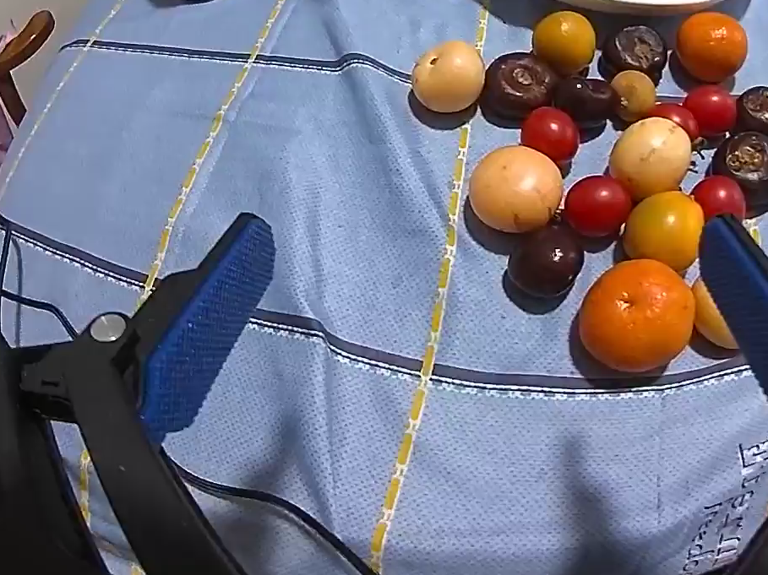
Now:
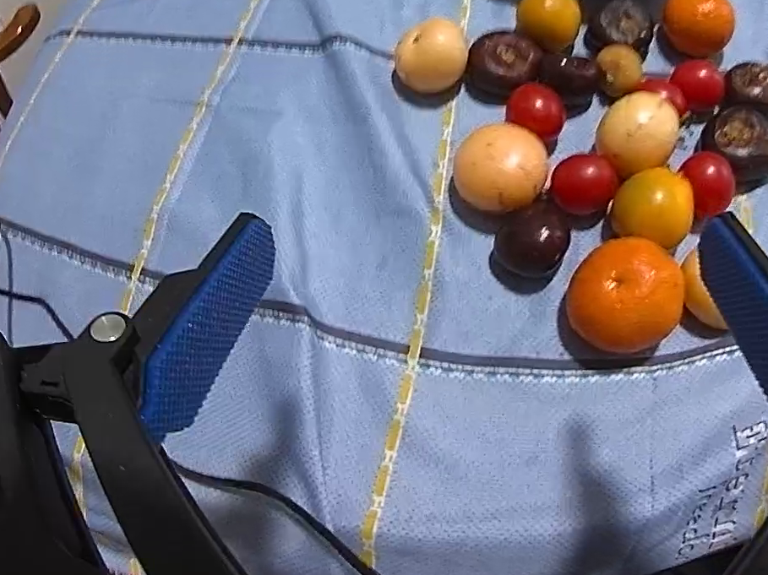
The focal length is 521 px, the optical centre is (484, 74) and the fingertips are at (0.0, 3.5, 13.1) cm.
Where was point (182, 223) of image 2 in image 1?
[197, 236]
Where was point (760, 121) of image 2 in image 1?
out of view
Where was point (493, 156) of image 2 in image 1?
[508, 178]
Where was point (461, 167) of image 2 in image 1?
[477, 188]
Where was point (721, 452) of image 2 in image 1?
[728, 470]
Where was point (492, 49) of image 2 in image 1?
[508, 72]
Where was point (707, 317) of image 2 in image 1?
[717, 338]
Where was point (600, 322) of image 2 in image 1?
[611, 341]
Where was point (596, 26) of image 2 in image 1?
[611, 51]
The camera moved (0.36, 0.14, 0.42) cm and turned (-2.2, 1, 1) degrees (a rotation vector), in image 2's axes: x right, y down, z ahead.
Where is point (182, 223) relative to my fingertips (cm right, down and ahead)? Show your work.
Match in image 1: (197, 236)
Lens distortion: too large to triangulate
Depth ≈ 22.9 cm
Right of the camera ≈ -15.6 cm
Down from the camera ≈ 7.7 cm
Offset = (right, down, depth) − fingertips = (-15.6, 7.7, 22.9) − (0.0, 3.5, 13.1) = (-15.6, 4.2, 9.8) cm
Is that point where the fingertips would close? no
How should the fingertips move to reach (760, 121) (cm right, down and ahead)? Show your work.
Match in image 1: out of view, so can't triangulate
Depth ≈ 24.9 cm
Right of the camera ≈ 14.7 cm
Down from the camera ≈ 2.5 cm
Offset = (right, down, depth) − fingertips = (14.7, 2.5, 24.9) − (0.0, 3.5, 13.1) = (14.7, -1.0, 11.8) cm
Is that point where the fingertips would close? no
